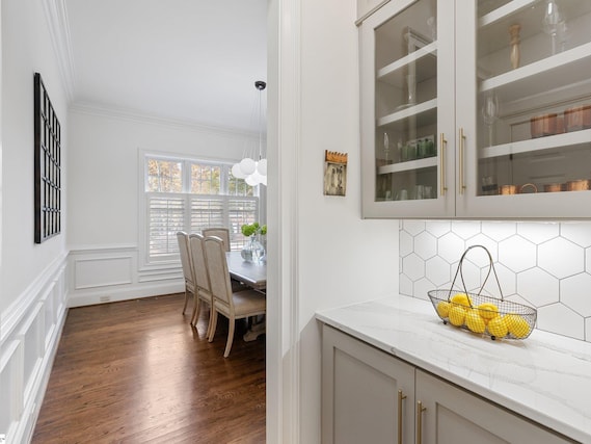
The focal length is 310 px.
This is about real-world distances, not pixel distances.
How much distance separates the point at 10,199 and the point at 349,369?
5.56 ft

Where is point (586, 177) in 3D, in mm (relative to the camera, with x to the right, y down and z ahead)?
(798, -123, 808)

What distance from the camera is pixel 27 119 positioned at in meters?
1.82

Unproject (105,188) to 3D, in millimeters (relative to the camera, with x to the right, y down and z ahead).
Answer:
(-2631, -463, 4373)

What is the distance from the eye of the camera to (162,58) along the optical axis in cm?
298

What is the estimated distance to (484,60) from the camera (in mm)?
1003

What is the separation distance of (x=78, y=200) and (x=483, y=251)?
4709 millimetres

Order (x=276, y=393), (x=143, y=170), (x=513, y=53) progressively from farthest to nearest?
(x=143, y=170), (x=276, y=393), (x=513, y=53)

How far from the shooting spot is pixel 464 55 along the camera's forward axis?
1.02 metres

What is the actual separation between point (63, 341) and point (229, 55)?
3.16m

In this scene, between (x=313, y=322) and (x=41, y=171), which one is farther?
(x=41, y=171)

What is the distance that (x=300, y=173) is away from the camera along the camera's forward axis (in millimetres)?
1277

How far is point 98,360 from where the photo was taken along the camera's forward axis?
2.67 m

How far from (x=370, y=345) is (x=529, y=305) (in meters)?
0.65

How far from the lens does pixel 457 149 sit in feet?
3.44

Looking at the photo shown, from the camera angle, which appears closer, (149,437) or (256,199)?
(149,437)

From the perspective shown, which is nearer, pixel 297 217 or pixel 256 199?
pixel 297 217

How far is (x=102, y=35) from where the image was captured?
8.63ft

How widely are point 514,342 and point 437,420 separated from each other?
0.40 m

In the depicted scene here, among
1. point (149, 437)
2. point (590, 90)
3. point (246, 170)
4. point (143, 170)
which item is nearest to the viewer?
point (590, 90)

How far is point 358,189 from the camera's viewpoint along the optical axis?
1446 millimetres

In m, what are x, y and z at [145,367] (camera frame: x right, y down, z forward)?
(-1.20, 1.17, 2.52)

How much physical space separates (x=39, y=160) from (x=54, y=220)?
0.96 meters
